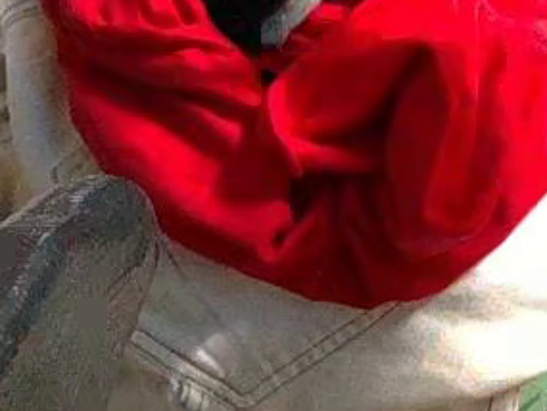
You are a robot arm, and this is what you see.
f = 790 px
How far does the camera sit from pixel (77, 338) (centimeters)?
7.9 cm.
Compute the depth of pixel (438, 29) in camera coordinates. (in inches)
10.7 in.
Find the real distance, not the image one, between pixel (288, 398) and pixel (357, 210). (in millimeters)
93 mm.
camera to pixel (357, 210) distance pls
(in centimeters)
28.3 cm.
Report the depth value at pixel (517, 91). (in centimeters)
31.6 cm.
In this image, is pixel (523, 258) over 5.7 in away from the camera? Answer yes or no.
Yes.
